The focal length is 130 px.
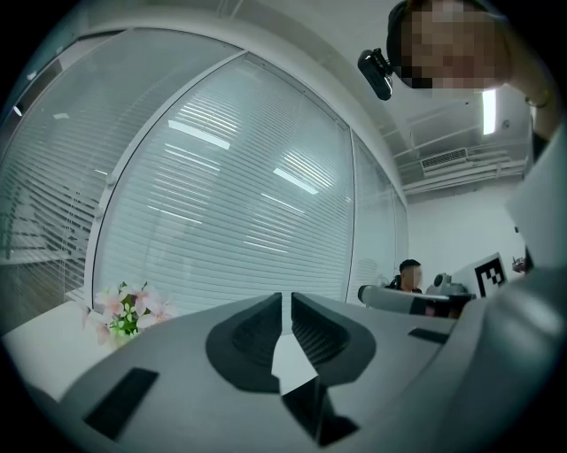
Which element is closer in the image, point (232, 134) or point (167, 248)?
point (167, 248)

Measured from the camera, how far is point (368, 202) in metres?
1.00

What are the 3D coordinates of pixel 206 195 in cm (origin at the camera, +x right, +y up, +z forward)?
(-24.6, 9.8, 37.8)

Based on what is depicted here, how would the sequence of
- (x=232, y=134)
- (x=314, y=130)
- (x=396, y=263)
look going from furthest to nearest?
(x=396, y=263) > (x=314, y=130) > (x=232, y=134)

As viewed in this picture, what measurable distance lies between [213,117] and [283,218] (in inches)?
19.48

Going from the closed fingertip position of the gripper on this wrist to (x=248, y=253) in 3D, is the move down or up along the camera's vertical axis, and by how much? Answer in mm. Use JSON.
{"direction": "down", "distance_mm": 37}

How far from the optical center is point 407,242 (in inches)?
77.80

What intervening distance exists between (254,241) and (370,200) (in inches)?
42.18

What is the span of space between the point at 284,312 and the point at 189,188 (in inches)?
22.59

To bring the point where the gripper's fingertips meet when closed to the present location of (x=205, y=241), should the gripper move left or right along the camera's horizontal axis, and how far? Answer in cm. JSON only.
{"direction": "left", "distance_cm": 25.0}

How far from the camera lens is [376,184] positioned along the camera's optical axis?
121.4 cm

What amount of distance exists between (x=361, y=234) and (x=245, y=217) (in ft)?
2.64

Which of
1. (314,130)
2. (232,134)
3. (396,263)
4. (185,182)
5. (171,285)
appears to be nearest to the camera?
(171,285)

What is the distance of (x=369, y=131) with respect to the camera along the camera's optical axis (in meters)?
1.39

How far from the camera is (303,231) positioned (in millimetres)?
586

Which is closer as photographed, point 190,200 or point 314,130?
point 190,200

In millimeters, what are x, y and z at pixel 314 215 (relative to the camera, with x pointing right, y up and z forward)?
(138, 57, 630)

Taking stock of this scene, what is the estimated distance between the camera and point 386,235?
120.8cm

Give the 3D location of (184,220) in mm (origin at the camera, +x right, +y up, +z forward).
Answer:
(-294, 19, 337)

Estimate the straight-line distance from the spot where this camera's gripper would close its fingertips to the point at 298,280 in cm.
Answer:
47.3

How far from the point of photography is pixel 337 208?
0.74m

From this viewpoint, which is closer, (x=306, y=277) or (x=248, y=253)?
(x=248, y=253)

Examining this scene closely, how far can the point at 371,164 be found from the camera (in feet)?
4.05

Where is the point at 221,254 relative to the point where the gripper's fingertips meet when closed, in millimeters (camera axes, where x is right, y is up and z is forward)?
(-210, -32, 280)

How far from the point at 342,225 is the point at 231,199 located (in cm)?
61.6

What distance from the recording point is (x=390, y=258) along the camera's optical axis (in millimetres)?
1242

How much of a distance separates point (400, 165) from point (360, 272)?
2.81m
